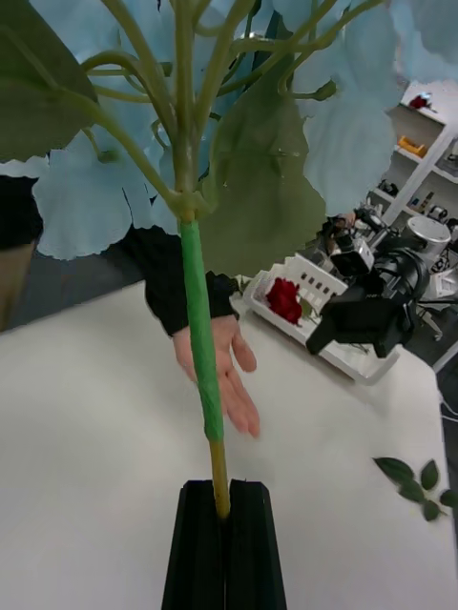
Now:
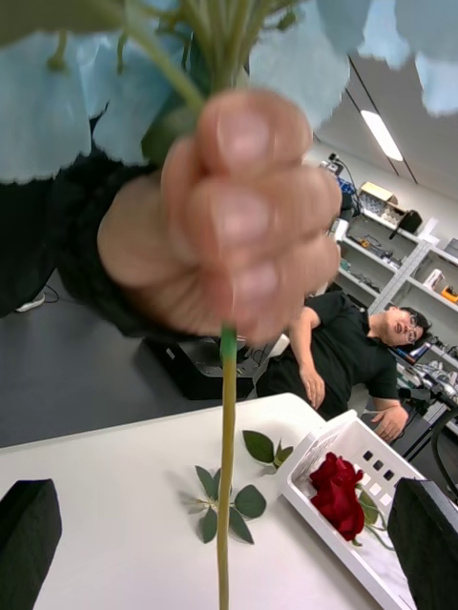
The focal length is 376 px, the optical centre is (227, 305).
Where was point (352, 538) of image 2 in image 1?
[296, 323]
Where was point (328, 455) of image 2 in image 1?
[276, 279]
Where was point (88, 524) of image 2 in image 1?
[140, 337]
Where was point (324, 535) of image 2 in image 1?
[278, 324]
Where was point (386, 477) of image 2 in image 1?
[317, 287]
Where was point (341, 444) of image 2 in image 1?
[284, 272]
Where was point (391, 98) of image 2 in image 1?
out of view
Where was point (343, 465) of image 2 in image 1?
[287, 283]
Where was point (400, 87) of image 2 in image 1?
out of view
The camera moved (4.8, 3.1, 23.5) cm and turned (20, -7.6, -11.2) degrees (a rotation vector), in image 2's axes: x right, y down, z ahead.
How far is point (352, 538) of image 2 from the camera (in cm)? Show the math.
Match in image 1: (296, 323)
Lens distortion: too large to triangulate
Depth ≈ 54.3 cm
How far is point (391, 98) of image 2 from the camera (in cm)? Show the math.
Match in image 1: out of view, so can't triangulate
Depth ≈ 423.4 cm
